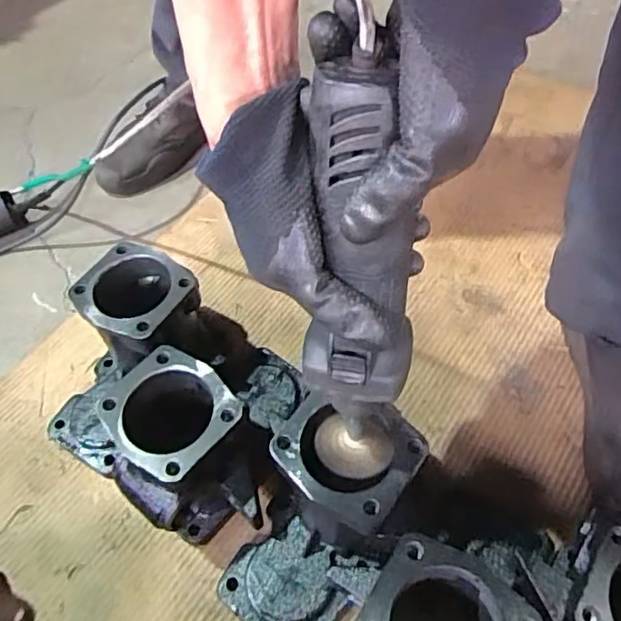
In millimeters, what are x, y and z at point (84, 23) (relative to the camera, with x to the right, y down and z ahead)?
(-405, -514, 1050)

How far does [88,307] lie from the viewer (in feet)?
1.767

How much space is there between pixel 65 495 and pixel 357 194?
1.498ft

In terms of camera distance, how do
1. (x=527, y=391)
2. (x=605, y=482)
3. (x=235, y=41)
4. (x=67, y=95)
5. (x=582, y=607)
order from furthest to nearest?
1. (x=67, y=95)
2. (x=527, y=391)
3. (x=605, y=482)
4. (x=582, y=607)
5. (x=235, y=41)

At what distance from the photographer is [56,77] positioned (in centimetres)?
99.2

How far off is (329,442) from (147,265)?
251 millimetres

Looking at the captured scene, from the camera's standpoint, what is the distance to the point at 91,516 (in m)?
0.566

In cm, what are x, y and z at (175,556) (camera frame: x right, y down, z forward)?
(-11.8, 21.6, 53.9)

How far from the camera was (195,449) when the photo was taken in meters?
0.459

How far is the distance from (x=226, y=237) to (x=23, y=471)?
338 millimetres

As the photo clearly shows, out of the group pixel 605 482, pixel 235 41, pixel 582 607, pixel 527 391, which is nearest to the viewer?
pixel 235 41

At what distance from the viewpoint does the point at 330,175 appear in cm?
29.0

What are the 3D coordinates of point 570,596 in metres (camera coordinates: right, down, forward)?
(0.187, 0.206, 0.443)

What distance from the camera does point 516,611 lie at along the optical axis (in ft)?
1.264

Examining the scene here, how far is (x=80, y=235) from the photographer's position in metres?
0.759

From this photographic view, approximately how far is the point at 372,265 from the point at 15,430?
47.1cm

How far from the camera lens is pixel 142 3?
1.102 m

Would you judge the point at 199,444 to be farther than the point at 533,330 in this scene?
No

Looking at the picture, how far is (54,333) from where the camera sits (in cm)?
68.3

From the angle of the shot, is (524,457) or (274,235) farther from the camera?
(524,457)

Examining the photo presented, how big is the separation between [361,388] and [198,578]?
27.8cm

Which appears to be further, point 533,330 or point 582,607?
point 533,330

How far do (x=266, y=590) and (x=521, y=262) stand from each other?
0.441m
